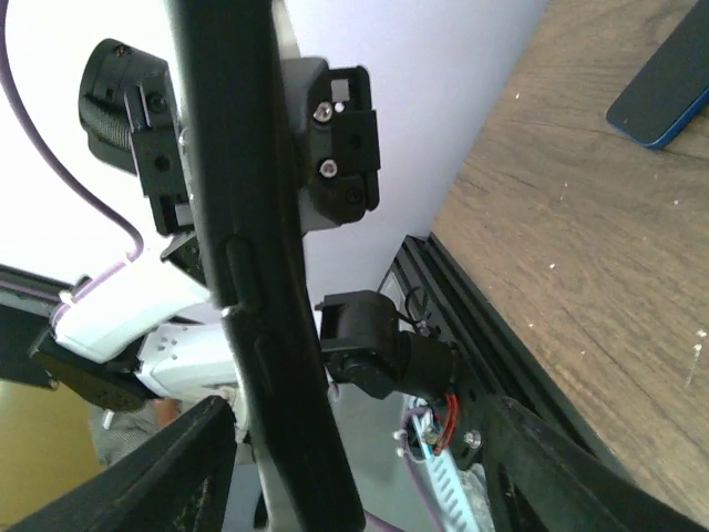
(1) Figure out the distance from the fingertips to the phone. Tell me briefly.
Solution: The gap is 0.352 meters.
